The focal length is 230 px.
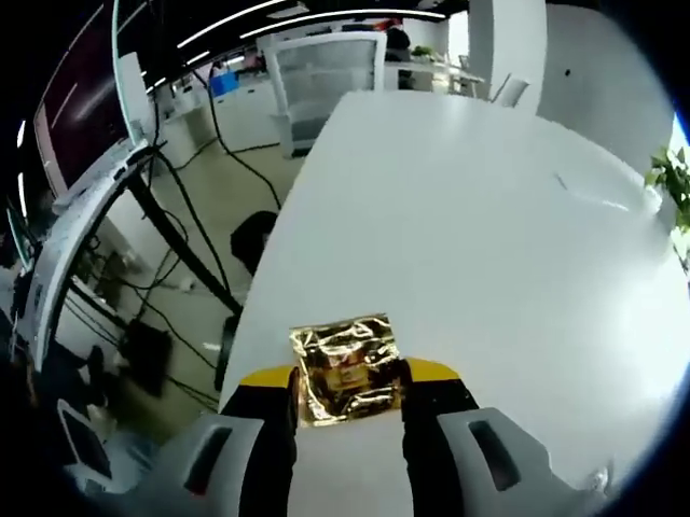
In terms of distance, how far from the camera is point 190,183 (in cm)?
203.4

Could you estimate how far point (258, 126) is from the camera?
77.65 inches

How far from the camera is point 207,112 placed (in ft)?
6.352

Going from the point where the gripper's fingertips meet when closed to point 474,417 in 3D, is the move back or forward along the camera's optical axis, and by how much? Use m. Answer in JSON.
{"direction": "back", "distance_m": 0.071}

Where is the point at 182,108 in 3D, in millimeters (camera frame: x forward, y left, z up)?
(1685, 1946, 1752)

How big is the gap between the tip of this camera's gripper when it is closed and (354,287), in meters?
0.073

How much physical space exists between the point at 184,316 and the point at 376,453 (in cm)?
136.6

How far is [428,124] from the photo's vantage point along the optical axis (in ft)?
1.355

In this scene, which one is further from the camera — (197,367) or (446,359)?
(197,367)

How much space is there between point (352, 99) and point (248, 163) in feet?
5.931

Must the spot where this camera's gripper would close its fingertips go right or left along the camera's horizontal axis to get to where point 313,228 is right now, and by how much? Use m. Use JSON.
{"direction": "left", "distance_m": 0.036}

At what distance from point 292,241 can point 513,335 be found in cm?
22.7

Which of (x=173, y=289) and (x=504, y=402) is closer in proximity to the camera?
(x=504, y=402)

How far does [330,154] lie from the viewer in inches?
13.54

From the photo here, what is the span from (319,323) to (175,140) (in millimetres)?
3165

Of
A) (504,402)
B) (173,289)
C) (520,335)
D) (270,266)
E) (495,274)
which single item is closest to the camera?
(504,402)

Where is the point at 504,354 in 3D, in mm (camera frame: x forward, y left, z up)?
(137, -121, -75)

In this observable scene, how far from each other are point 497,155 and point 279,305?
1.381 feet

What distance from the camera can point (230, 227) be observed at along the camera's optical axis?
143.6 cm

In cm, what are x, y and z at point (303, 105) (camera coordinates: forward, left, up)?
(79.1, 19.3, 64.4)

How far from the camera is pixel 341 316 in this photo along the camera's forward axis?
0.579ft

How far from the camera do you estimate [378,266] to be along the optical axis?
20.2cm

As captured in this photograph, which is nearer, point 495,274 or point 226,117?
point 495,274

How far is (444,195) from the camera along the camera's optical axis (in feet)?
0.837

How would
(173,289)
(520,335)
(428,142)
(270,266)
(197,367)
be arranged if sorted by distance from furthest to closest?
1. (173,289)
2. (197,367)
3. (428,142)
4. (270,266)
5. (520,335)

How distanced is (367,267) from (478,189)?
19.4 cm

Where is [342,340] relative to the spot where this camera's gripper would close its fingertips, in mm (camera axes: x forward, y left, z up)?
(2, 2, 3)
